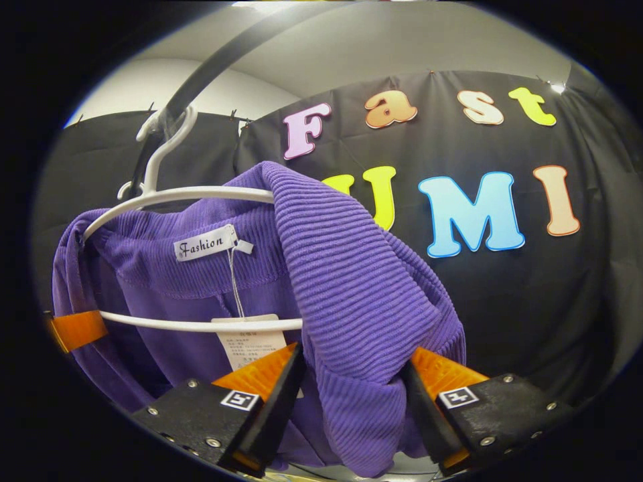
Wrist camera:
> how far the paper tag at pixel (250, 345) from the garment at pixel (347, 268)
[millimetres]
110
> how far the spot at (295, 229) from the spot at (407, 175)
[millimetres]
814
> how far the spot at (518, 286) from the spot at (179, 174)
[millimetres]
1668
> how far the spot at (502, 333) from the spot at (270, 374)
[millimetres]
968
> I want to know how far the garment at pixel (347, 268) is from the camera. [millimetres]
94
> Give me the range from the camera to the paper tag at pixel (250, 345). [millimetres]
139
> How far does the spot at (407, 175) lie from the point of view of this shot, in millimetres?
769
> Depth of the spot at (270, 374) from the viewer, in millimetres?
87
